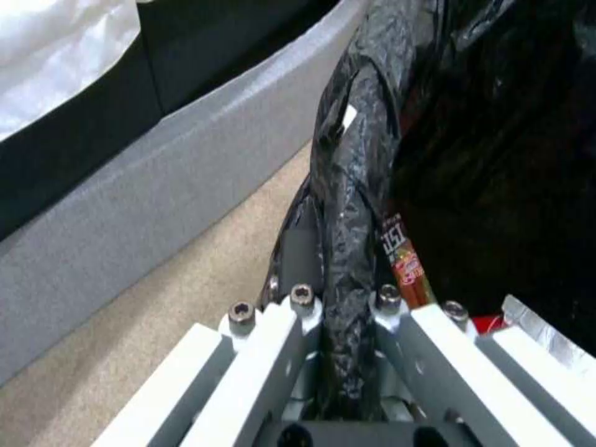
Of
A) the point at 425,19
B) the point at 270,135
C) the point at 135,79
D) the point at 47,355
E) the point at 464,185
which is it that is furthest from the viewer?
the point at 270,135

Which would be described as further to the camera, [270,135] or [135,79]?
[270,135]

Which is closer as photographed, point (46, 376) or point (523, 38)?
point (523, 38)

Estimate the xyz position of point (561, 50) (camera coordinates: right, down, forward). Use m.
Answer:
(0.141, -0.069, 0.161)

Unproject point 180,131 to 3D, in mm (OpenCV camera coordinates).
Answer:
(-180, -105, 466)

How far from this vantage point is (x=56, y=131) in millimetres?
334

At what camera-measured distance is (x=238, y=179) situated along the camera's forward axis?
23.43 inches

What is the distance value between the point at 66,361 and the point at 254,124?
16.35 inches

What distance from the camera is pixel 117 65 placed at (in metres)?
0.369

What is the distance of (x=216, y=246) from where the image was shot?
1.883 feet

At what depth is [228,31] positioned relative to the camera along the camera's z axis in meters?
0.492

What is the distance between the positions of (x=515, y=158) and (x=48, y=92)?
384 mm

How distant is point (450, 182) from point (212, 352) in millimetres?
197

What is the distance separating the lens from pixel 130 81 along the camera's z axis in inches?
15.50

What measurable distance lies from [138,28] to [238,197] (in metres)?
0.319

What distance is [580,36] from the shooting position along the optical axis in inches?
6.26

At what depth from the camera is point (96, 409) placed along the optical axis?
419mm

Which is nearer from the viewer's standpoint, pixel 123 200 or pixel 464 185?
pixel 464 185

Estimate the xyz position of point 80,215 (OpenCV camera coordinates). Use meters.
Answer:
(-0.288, -0.007, 0.397)

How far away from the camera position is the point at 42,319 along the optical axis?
42.3 centimetres

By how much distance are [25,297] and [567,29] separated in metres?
0.569

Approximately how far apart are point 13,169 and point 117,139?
11.8 cm

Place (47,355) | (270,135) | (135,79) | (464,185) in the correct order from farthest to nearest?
1. (270,135)
2. (47,355)
3. (135,79)
4. (464,185)
